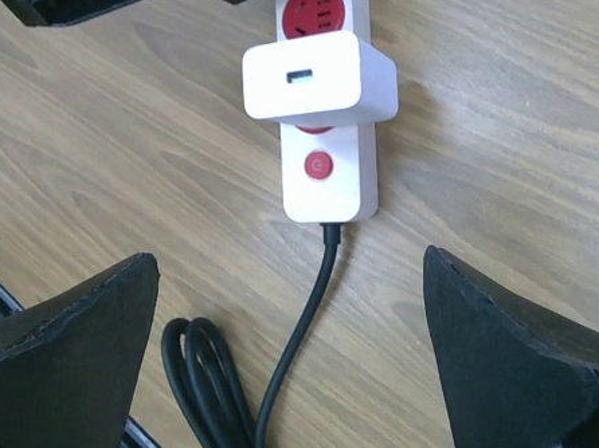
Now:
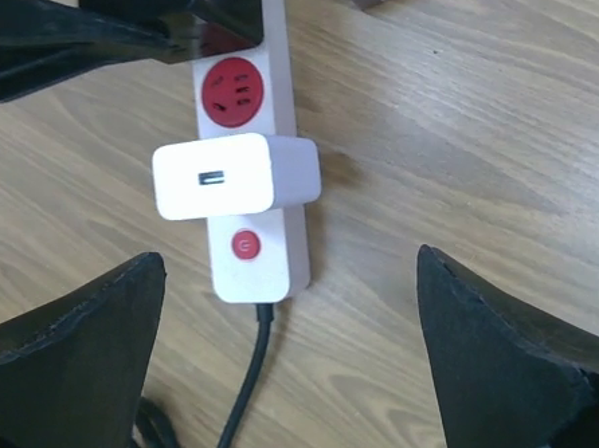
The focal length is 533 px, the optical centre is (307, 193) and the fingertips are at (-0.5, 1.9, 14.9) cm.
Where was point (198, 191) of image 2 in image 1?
[285, 89]
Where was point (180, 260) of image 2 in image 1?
[248, 189]
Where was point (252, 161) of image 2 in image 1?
[341, 58]
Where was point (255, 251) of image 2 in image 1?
[328, 171]
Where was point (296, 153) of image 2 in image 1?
[380, 61]
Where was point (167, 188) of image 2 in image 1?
[254, 89]
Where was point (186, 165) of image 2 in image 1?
[274, 65]
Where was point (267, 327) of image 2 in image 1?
[333, 252]
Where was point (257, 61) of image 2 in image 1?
out of view
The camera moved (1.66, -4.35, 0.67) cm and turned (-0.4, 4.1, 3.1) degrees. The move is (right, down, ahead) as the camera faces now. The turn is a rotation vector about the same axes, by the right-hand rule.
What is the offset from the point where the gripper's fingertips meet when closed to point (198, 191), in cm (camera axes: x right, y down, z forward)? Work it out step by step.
In image 1: (285, 89)
Lens distortion: small
Without the rotation = (285, 89) rotated by (0.4, -4.1, -3.1) degrees = (241, 87)
Shift in y = 87 - 191 = -104 px
Pixels from centre = 87 - 193 = -106 px
Depth = (focal length * move down - pixels from centre * move ahead) / shift = (533 * (-4.35) - (-106) * 0.67) / (-104) = (-2318.55 - (-71.02)) / (-104) = -2247.53 / (-104) = 21.6 cm
Right of the camera = (x - centre x) * depth / focal length = (198 - 307) * 21.6 / 533 = -4.4 cm
Down from the camera = (y - centre y) * depth / focal length = (191 - 193) * 21.6 / 533 = -0.1 cm
Offset = (right, down, depth) - fingertips = (-4.4, -0.1, 21.6) - (-0.5, 1.9, 14.9) = (-3.9, -2.0, 6.7) cm
Is that point where the fingertips would close? no
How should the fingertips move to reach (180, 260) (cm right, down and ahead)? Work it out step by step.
In image 1: (248, 189)
Lens distortion: small
Without the rotation = (248, 189) rotated by (0.4, -4.1, -3.1) degrees = (209, 189)
Shift in y = 189 - 260 = -71 px
Pixels from centre = 189 - 193 = -4 px
Depth = (focal length * move down - pixels from centre * move ahead) / shift = (533 * (-4.35) - (-4) * 0.67) / (-71) = (-2318.55 - (-2.68)) / (-71) = -2315.87 / (-71) = 32.6 cm
Right of the camera = (x - centre x) * depth / focal length = (180 - 307) * 32.6 / 533 = -7.8 cm
Down from the camera = (y - centre y) * depth / focal length = (260 - 193) * 32.6 / 533 = 4.1 cm
Offset = (right, down, depth) - fingertips = (-7.8, 4.1, 32.6) - (-0.5, 1.9, 14.9) = (-7.3, 2.2, 17.7) cm
Is that point where the fingertips would close? no
